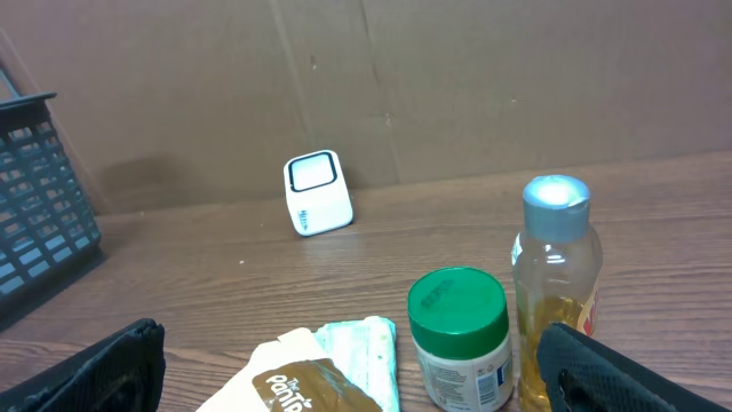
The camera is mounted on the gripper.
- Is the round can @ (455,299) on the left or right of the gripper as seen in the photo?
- right
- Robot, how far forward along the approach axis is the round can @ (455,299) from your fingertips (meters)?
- The round can @ (455,299): 0.126 m.
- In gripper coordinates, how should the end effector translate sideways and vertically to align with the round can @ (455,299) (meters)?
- You'd move 0.061 m right and 0.088 m down.
